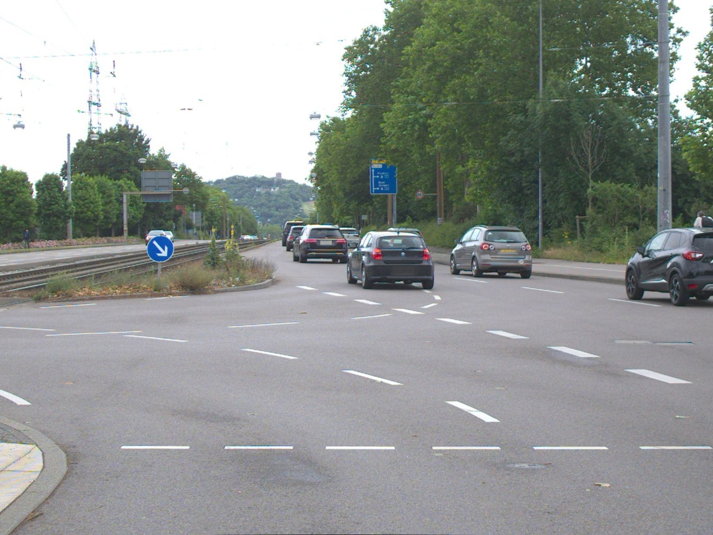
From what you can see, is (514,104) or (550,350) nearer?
(550,350)

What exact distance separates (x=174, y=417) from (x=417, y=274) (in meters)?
23.5

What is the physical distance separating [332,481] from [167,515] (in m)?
1.50

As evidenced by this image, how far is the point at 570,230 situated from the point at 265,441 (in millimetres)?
52920

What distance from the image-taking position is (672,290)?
31876mm

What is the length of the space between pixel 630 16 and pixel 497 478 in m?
58.7

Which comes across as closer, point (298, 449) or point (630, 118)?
point (298, 449)

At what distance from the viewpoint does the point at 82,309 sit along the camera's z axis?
28130mm

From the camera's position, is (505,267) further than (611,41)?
No

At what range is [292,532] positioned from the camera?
8.00 meters

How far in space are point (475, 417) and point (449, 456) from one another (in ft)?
7.13

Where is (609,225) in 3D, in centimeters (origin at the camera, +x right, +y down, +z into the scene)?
(967, -160, 5845)

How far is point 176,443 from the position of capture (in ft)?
36.5

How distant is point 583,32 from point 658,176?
27.7 feet

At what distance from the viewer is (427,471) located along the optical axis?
10.1 m

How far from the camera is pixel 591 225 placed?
60120 millimetres

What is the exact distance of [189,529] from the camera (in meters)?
8.05

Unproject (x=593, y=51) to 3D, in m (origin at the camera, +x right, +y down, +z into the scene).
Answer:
(10.55, -9.54, 68.25)

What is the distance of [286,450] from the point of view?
10842mm

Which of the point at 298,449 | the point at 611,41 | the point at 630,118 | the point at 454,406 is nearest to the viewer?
the point at 298,449

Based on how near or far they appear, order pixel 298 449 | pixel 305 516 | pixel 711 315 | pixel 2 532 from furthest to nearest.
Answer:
pixel 711 315 > pixel 298 449 > pixel 305 516 > pixel 2 532

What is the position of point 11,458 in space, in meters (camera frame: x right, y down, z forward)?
(-2.32, 1.27, 10.22)

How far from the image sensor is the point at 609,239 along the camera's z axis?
187 feet
